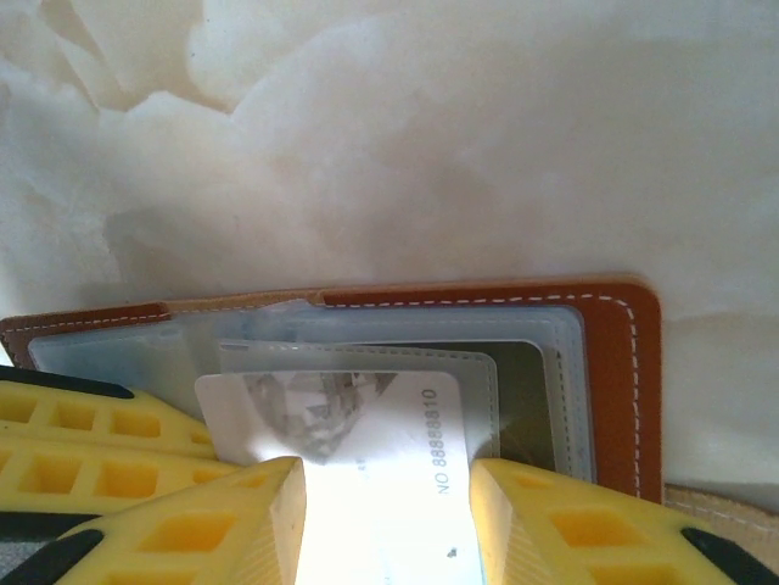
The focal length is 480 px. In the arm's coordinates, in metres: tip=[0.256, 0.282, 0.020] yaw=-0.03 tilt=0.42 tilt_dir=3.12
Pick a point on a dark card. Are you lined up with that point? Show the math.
Dark card: at (523, 390)
Spot straight below the gripper: (397, 470)
Gap right in the image ≈ 0.021 m
Gap up in the image ≈ 0.023 m
Image right, in the arm's axes = (cos(yaw), sin(yaw)) = (cos(-0.03), sin(-0.03)) = (1.000, -0.030)
Image up, in the arm's axes = (-sin(yaw), cos(yaw)) = (0.030, 1.000)
Move = gap right · image right + gap up · image up = 0.021 · (1.000, -0.030) + 0.023 · (0.030, 1.000) = (0.022, 0.022) m
Goal = tip + move = (0.256, 0.282) + (0.022, 0.022) = (0.278, 0.304) m
Length of the move = √(0.022² + 0.022²) = 0.031 m
Lined up (within 0.02 m)? 0.031 ≥ 0.02, so no
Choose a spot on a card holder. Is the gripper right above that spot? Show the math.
Card holder: at (616, 366)
Spot straight below the gripper: (397, 470)
Gap right in the image ≈ 0.034 m
Gap up in the image ≈ 0.029 m
Image right, in the arm's axes = (cos(yaw), sin(yaw)) = (cos(-0.03), sin(-0.03)) = (1.000, -0.030)
Image up, in the arm's axes = (-sin(yaw), cos(yaw)) = (0.030, 1.000)
Move = gap right · image right + gap up · image up = 0.034 · (1.000, -0.030) + 0.029 · (0.030, 1.000) = (0.035, 0.028) m
Goal = tip + move = (0.256, 0.282) + (0.035, 0.028) = (0.291, 0.310) m
Length of the move = √(0.035² + 0.028²) = 0.045 m
Lined up (within 0.02 m)? 0.045 ≥ 0.02, so no
